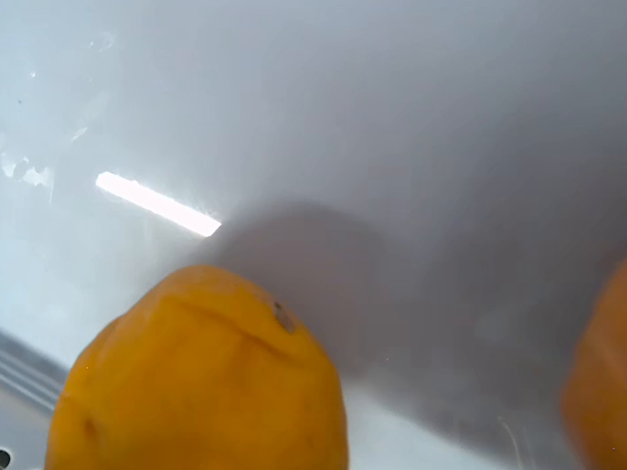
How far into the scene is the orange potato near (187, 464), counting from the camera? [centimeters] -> About 7.4 centimeters
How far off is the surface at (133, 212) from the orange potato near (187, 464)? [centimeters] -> About 6.5 centimeters
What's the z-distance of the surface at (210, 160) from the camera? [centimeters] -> About 10.7 centimeters
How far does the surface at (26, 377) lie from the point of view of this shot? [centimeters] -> About 13.3 centimeters
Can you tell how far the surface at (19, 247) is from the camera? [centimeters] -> About 12.2 centimeters
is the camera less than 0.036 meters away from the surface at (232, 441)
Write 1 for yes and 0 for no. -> 0
